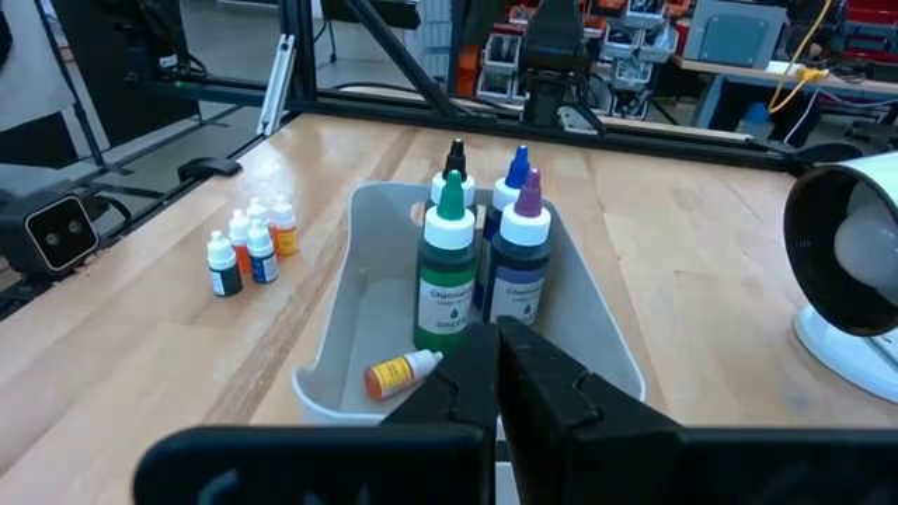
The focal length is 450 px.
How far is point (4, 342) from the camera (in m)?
0.271
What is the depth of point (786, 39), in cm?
207.1
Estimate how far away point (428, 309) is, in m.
0.279
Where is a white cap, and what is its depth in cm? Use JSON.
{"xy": [222, 257], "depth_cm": 31.0}
